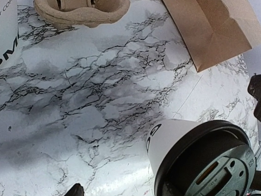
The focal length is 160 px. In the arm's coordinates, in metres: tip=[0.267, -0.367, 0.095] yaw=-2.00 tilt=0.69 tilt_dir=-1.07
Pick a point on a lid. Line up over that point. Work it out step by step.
Lid: pixel (210, 173)
Spot straight below the gripper: (89, 163)
Error right in the image ≈ 0.042 m
Error up in the image ≈ 0.012 m, ignoring height (the point only appears below the landing spot because of the viewpoint)
Image right, in the arm's axes = (cos(yaw), sin(yaw)) = (cos(-2.00), sin(-2.00)) = (-0.416, -0.909)
Image up, in the arm's axes = (-sin(yaw), cos(yaw)) = (0.909, -0.416)
Move = error right * image right + error up * image up = 0.042 * (-0.416, -0.909) + 0.012 * (0.909, -0.416) = (-0.007, -0.043) m
Target = tip + move = (0.267, -0.367) + (-0.007, -0.043) = (0.260, -0.410) m
Distance to move = sqrt((-0.007)^2 + (-0.043)^2) = 0.044 m
Lined up before moving (within 0.02 m)? 0.044 >= 0.02, so no
